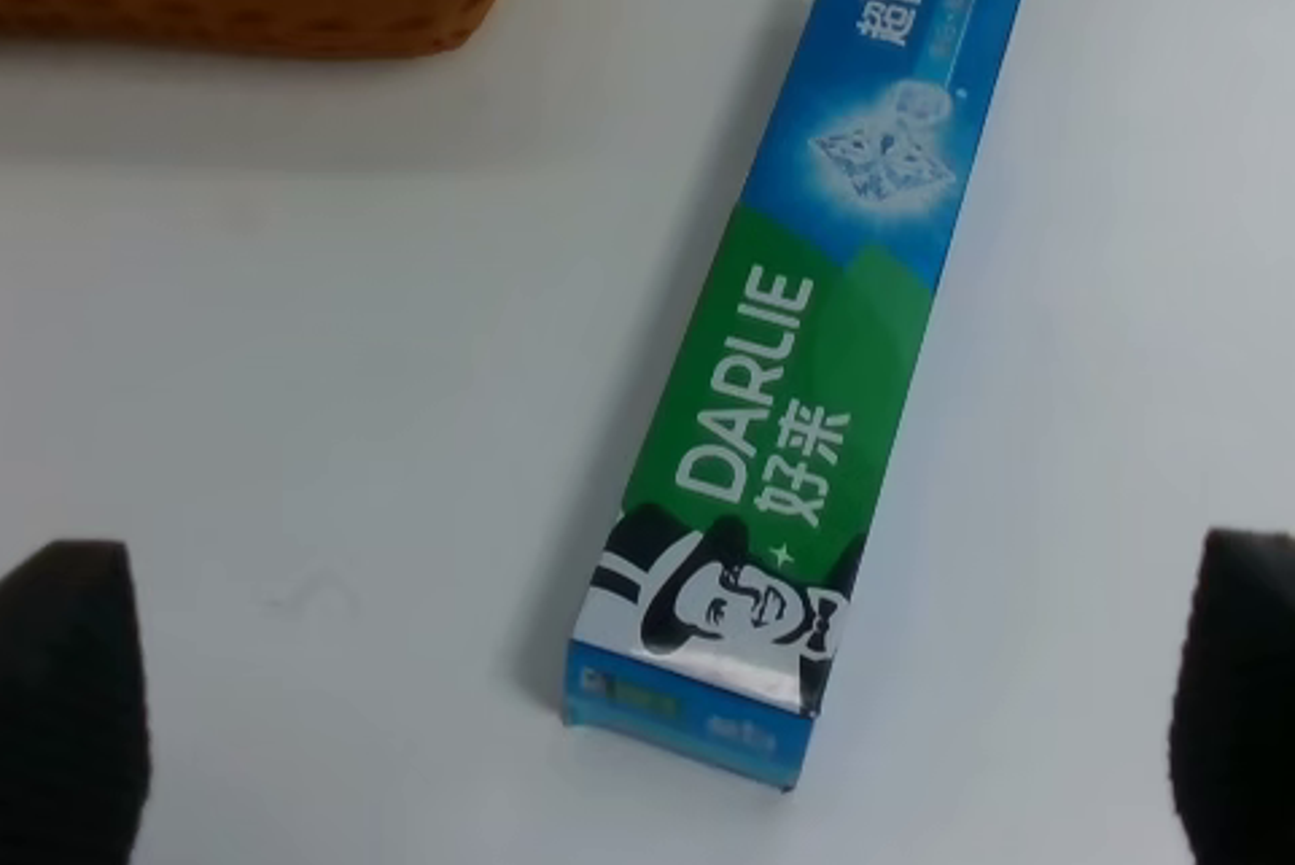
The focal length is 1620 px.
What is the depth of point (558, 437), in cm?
42.4
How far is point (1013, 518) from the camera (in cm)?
40.9
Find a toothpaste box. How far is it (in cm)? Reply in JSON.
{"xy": [714, 615], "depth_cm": 35.0}
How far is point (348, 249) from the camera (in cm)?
46.2
